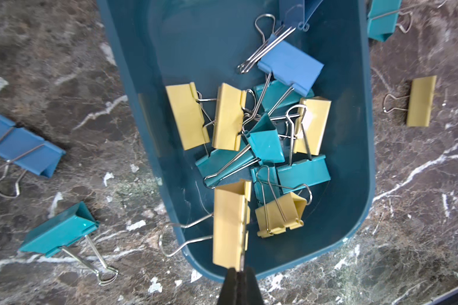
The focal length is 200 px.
### Going from the yellow binder clip at (279, 216) to the blue clip at (306, 171), what are the camera-frame left/right, up/down and forward/back distances? Report lengths in centimetres.
Right 3.3cm, up 3.6cm, forward 2.4cm.

### Is the blue clip at (306, 171) skinnier than 5cm? True or false?
True.

### To place the blue clip at (306, 171) at the dark teal storage box at (182, 36), which direction across the image would it travel, left or right?
Left.

### The direction from the blue clip at (306, 171) to the dark teal storage box at (182, 36) in the image: down or up?
Up.

